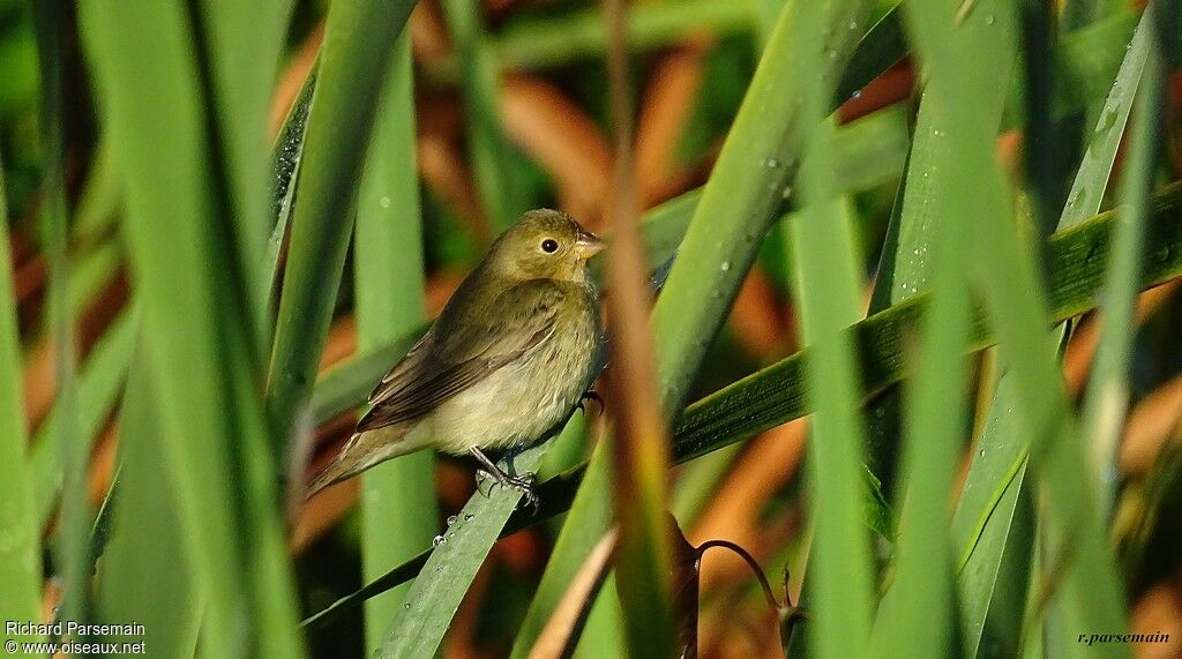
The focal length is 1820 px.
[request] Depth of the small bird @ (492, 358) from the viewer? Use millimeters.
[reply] 469 millimeters
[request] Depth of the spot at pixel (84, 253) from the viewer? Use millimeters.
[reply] 440 millimeters
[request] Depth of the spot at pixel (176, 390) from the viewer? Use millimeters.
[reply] 243 millimeters
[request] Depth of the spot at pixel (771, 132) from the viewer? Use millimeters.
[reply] 282 millimeters
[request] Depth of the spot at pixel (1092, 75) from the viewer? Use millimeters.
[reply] 333 millimeters
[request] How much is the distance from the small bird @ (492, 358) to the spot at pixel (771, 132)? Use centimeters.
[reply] 19.8 centimeters
